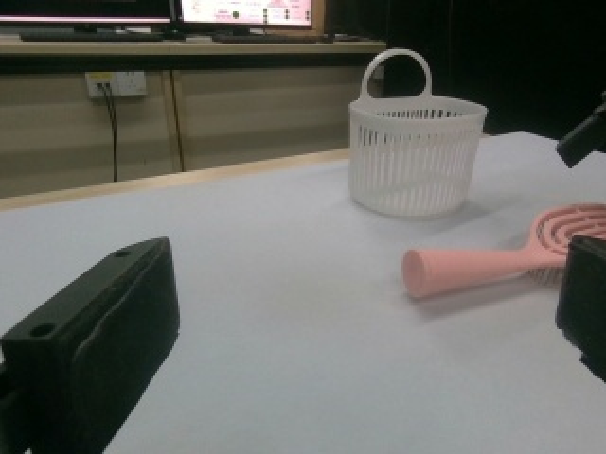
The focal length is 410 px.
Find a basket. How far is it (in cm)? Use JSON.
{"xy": [415, 135], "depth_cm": 34.2}
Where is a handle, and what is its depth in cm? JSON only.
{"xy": [427, 91], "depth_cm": 43.1}
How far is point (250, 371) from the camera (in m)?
0.22
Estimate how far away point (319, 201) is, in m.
0.41
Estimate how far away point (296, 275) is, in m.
0.30
